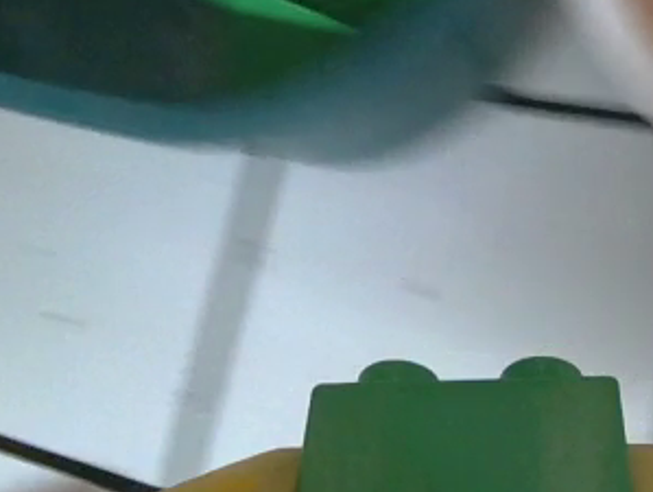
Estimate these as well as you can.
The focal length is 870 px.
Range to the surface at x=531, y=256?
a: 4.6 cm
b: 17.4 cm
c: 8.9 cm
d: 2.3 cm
b
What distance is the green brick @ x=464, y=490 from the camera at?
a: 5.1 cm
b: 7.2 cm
b
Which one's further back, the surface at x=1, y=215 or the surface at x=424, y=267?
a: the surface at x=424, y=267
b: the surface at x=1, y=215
b
